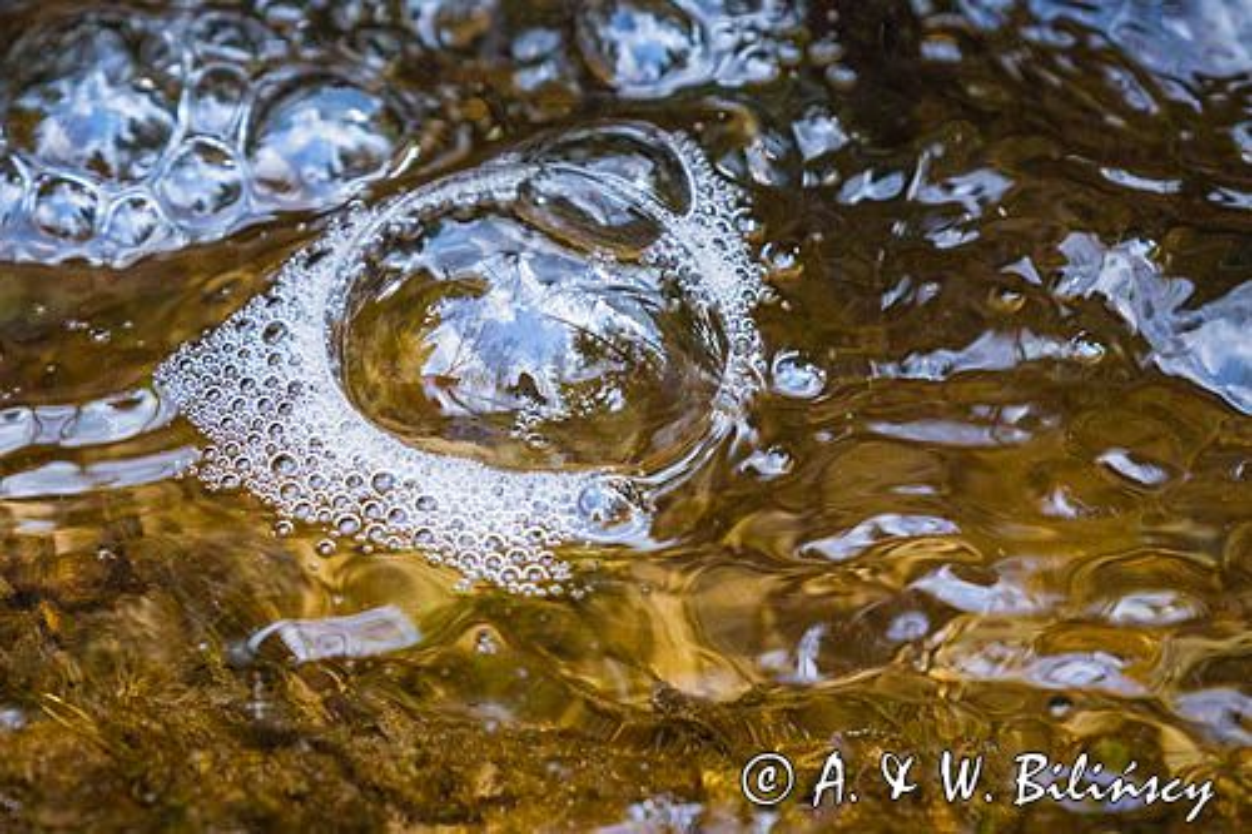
Q: The foam ring: how long? I need it in cm.
A: About 9.0 cm.
